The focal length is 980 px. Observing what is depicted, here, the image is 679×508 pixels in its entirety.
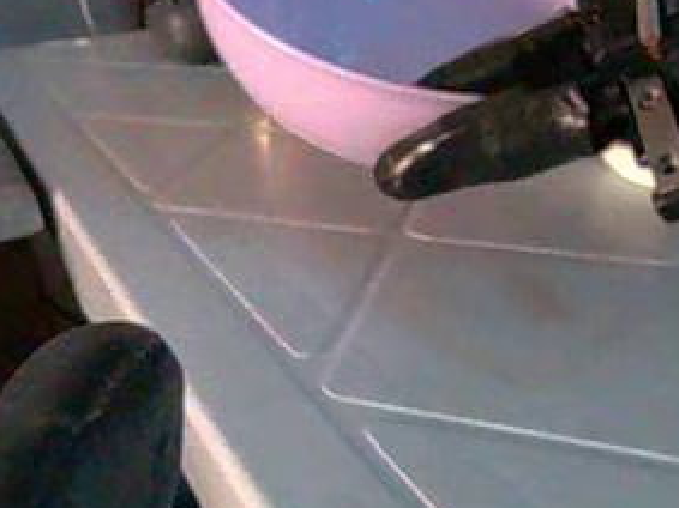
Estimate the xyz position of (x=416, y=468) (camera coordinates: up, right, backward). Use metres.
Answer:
(-0.049, 0.017, -0.216)

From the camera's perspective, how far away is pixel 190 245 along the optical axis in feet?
1.156

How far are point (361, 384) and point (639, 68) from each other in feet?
0.344

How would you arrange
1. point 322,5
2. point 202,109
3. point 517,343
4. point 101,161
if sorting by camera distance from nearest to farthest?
point 517,343 → point 322,5 → point 101,161 → point 202,109

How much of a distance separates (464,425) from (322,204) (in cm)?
16.3

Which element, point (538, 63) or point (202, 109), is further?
point (202, 109)

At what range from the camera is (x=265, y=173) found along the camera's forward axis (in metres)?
0.420

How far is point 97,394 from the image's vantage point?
83 mm

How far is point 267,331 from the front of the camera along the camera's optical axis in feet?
0.926

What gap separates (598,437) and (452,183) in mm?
86

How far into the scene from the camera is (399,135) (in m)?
0.284

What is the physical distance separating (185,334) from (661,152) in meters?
0.143

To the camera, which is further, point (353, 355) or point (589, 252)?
point (589, 252)

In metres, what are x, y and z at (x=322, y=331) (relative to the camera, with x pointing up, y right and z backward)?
(-0.023, -0.005, -0.279)

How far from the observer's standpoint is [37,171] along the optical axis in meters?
0.453

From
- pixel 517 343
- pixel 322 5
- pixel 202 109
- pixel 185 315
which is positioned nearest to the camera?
pixel 517 343

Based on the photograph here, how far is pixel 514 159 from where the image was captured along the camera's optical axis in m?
0.262

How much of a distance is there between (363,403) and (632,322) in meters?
0.084

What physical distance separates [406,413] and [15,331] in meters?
0.264

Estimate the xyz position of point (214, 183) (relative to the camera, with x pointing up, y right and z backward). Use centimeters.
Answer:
(2.9, -5.2, -41.2)

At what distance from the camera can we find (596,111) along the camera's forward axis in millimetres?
248

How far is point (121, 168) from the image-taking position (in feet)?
1.457
